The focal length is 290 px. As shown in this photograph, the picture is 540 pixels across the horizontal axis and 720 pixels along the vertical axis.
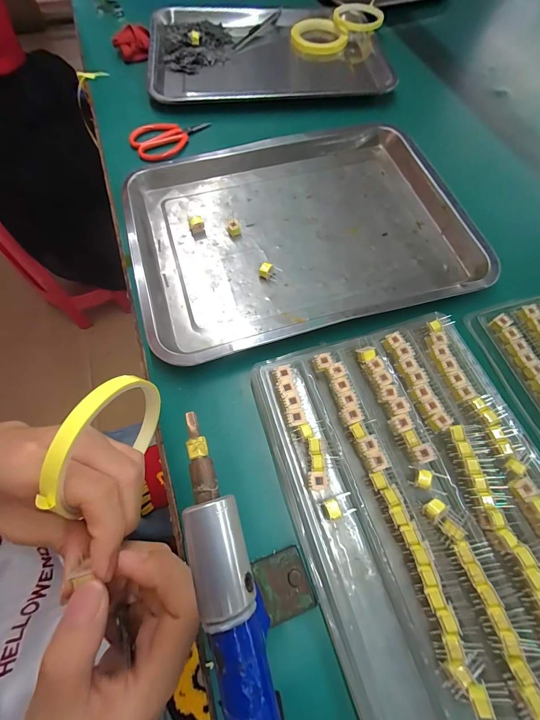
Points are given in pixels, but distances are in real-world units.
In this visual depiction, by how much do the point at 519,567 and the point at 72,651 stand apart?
27.9cm

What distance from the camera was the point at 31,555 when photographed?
0.797 feet

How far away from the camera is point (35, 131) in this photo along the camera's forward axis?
60.1cm

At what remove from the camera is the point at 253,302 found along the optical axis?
0.318m

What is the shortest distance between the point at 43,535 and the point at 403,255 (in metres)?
0.416

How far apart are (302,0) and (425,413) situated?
84.9 cm

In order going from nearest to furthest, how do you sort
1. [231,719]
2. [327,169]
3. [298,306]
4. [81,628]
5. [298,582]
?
[231,719] < [81,628] < [298,582] < [298,306] < [327,169]

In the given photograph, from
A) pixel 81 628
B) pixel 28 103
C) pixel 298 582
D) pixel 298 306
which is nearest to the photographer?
pixel 81 628

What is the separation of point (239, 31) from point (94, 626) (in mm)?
836

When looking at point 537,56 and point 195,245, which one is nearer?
point 195,245

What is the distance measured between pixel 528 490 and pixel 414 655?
0.477ft

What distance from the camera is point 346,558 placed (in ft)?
0.734

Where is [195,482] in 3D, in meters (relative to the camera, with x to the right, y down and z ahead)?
(-0.035, 0.058, 0.139)

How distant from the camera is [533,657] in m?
0.189

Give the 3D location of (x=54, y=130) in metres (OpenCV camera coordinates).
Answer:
(-0.453, -0.482, 0.616)

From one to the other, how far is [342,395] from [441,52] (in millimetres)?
927

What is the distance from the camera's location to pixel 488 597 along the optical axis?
20.2 centimetres

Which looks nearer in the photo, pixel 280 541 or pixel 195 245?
pixel 280 541

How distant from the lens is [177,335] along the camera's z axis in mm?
295

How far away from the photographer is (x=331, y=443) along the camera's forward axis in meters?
0.247

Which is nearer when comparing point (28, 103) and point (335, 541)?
point (335, 541)

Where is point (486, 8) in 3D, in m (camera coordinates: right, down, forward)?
(0.738, -1.195, 0.997)

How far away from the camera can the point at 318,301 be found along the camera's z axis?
1.059 feet
